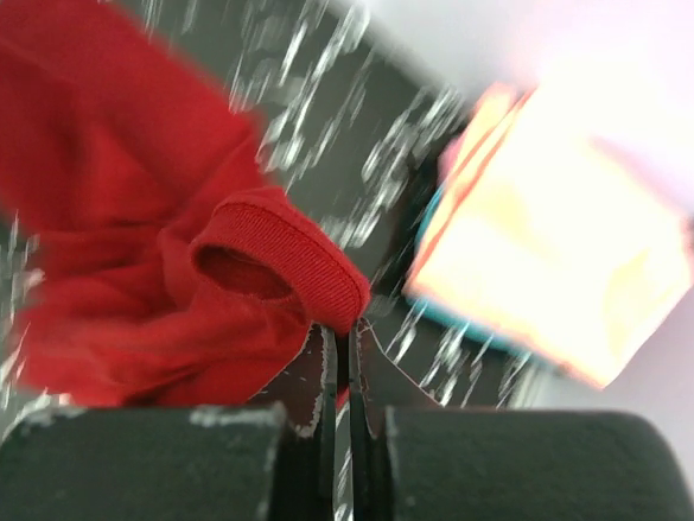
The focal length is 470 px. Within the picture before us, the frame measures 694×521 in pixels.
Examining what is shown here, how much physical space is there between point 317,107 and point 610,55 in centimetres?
28.1

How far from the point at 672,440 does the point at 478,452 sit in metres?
0.516

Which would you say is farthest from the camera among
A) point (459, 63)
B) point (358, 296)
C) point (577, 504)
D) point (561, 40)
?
point (459, 63)

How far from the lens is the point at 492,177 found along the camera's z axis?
0.437m

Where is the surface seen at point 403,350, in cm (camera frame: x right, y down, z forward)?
(5.9, 9.4, 48.3)

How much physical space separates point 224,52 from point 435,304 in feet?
1.059

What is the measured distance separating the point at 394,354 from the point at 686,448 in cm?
27.6

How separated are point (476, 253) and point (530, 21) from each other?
0.721ft

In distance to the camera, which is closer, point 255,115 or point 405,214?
point 255,115

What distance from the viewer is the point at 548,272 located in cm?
44.7

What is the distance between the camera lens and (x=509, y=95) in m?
0.507

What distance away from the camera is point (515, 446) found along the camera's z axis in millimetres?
32

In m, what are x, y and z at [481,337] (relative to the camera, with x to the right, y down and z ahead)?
(0.152, 0.087, 0.524)

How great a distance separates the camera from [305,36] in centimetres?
49.9

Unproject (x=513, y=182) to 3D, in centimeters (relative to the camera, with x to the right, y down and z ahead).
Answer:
(15.7, -7.4, 43.8)

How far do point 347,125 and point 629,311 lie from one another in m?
0.336

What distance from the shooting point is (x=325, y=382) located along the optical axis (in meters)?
0.092

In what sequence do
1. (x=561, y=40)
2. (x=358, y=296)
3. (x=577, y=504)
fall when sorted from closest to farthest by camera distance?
(x=577, y=504) < (x=358, y=296) < (x=561, y=40)

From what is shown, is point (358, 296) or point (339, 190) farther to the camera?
point (339, 190)

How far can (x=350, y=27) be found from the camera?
1.718 feet

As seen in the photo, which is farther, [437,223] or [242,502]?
[437,223]

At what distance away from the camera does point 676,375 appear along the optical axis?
45.7 cm

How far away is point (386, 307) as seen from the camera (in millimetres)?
483
